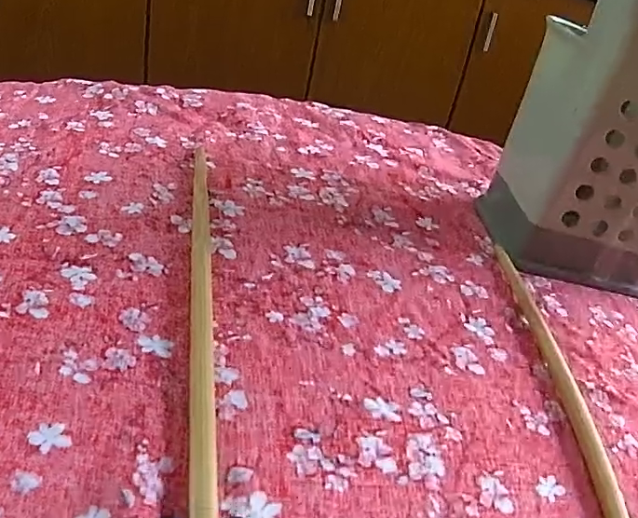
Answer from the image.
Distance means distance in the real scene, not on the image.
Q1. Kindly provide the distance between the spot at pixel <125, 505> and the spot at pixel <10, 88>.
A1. 27.7 centimetres.

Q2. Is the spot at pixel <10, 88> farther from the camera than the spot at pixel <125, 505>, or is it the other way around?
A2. The spot at pixel <10, 88>.

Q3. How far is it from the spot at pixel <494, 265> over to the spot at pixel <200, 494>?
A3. 17.4 centimetres.

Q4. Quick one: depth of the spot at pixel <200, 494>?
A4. 12.4 centimetres.

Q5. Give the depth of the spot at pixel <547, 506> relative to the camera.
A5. 15.3 centimetres.

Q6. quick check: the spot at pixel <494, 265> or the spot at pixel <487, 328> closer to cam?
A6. The spot at pixel <487, 328>.

